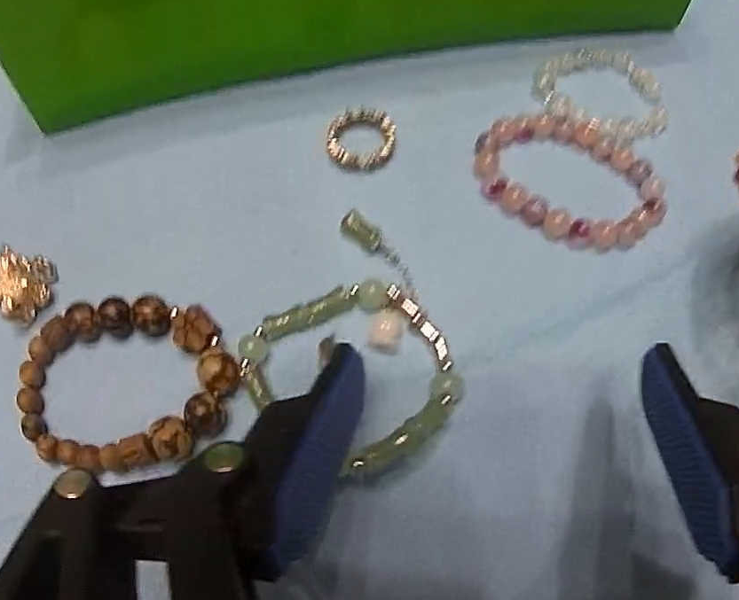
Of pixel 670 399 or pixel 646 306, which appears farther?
pixel 646 306

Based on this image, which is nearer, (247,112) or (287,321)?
(287,321)

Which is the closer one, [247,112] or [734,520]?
[734,520]

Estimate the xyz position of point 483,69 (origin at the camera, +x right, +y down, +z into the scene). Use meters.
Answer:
(0.039, -0.084, 0.182)

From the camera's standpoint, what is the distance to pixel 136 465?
13.4 cm

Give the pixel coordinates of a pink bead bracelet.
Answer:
(571, 181)

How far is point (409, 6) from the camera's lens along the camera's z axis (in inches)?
6.44

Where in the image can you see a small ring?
(360, 138)

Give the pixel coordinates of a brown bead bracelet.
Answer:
(122,380)

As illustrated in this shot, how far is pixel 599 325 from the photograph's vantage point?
144 millimetres

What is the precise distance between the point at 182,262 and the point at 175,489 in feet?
0.299

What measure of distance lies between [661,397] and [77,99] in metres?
0.200

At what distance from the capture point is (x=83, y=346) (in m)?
0.147

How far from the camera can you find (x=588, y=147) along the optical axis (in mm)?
166

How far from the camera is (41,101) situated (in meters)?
0.162

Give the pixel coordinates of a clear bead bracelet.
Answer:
(602,89)

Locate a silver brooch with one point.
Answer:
[21, 284]

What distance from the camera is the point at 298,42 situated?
0.556 feet

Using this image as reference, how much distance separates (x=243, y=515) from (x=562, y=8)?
0.193m

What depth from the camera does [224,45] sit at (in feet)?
0.537

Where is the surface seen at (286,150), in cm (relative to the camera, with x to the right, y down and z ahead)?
(-2.8, -4.7, 17.1)

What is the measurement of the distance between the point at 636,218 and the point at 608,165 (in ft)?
0.072

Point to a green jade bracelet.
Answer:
(403, 359)
